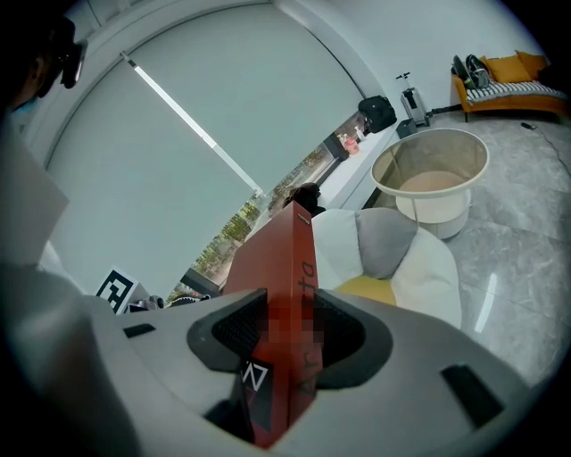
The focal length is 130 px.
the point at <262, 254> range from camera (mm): 146
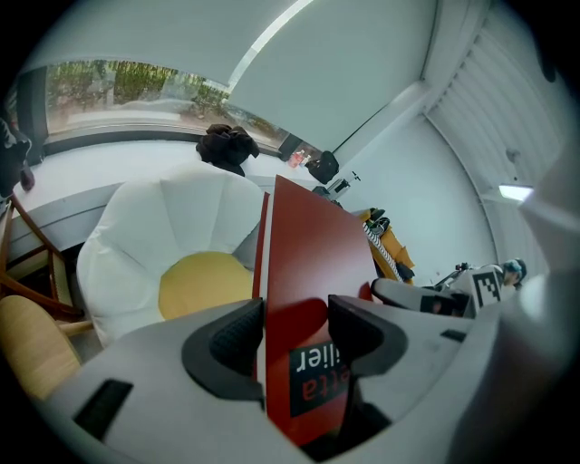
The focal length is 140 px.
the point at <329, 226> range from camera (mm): 151
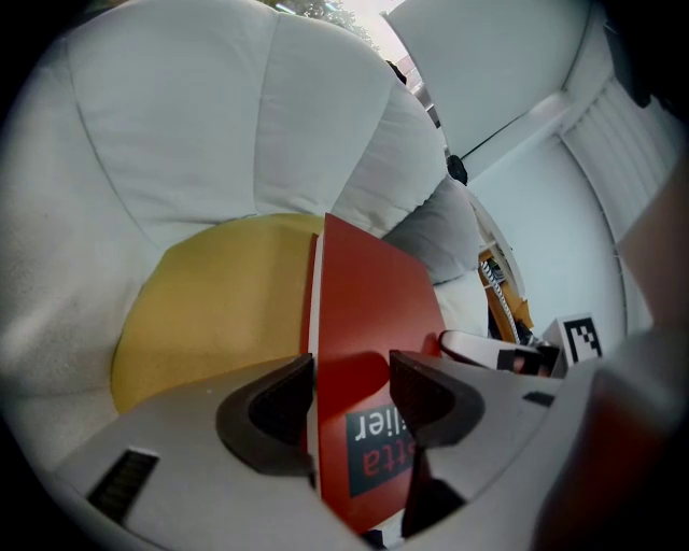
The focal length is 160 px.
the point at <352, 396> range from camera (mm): 83
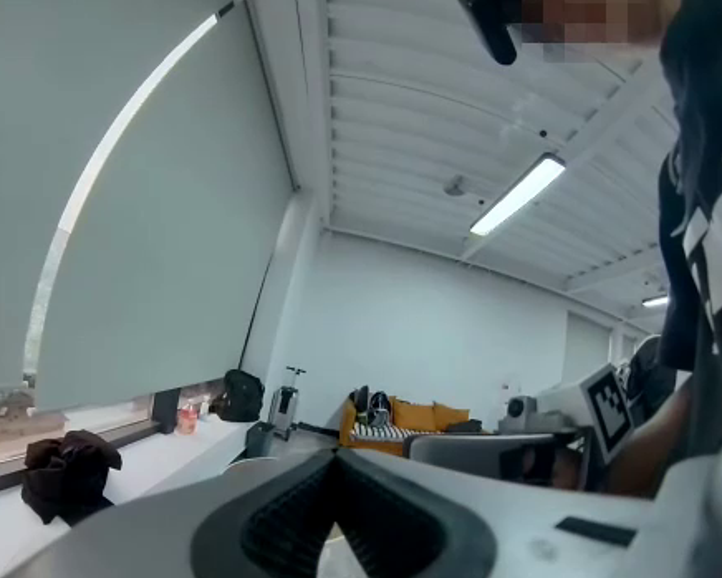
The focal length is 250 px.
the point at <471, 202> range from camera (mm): 2588
